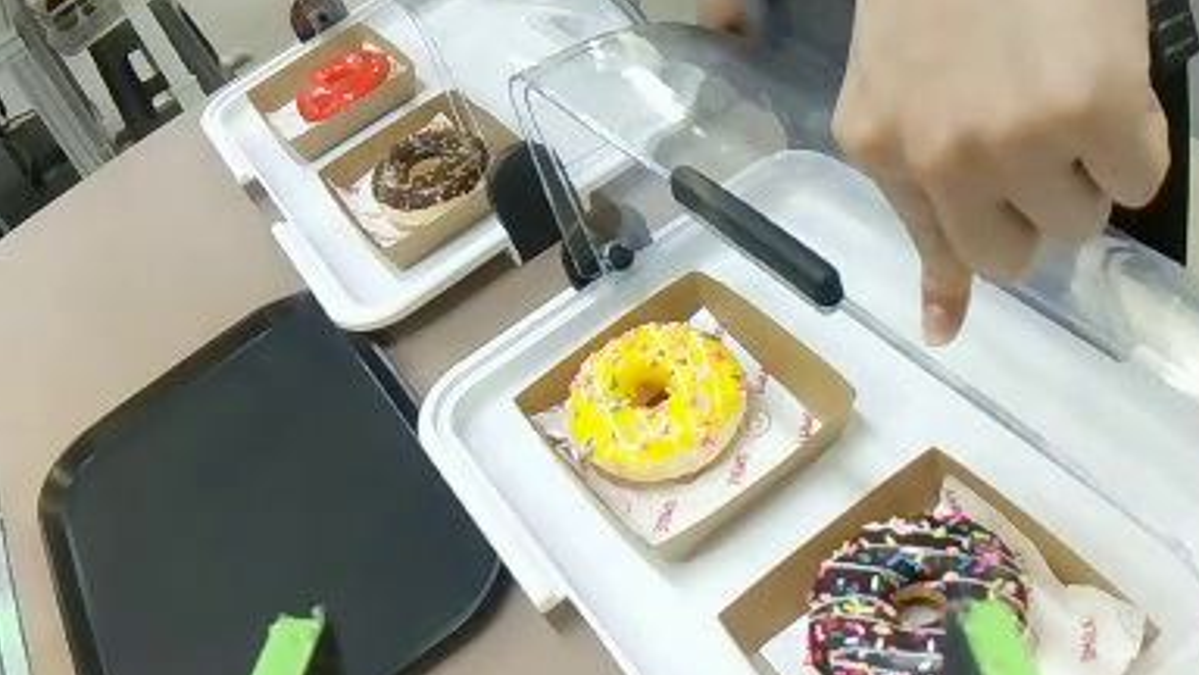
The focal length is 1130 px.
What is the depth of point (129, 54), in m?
2.668
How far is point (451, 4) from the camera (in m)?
0.661
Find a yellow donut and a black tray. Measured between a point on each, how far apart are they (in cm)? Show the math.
Yellow donut: at (663, 395), depth ≈ 58.3 cm
Black tray: at (266, 482), depth ≈ 67.3 cm
Offset in the image plane ≈ 24.8 cm
Depth offset = 67.3 - 58.3 = 9.0 cm
Distance = √(offset in the image plane² + depth offset²) = √(24.8² + 9.0²) = 26.4 cm
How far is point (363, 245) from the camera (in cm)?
80.6
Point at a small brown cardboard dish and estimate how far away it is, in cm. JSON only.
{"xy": [788, 357], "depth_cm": 57.5}
